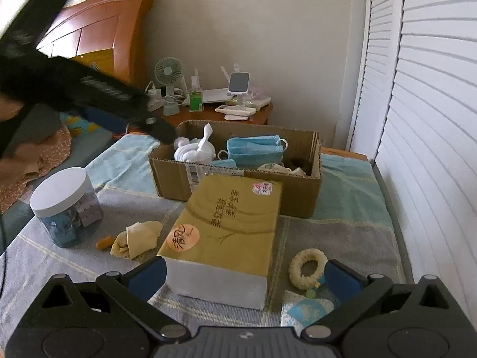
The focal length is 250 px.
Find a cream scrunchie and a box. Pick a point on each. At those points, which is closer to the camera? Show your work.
Cream scrunchie: at (303, 282), depth: about 22.5 cm
Box: at (217, 247), depth: about 20.2 cm
Comparison: 20.2 < 22.5
Closer to the camera: box
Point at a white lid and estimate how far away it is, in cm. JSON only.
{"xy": [65, 187], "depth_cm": 26.0}
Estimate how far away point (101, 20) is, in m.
0.713
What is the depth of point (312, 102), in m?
0.916
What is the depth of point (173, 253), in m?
0.197
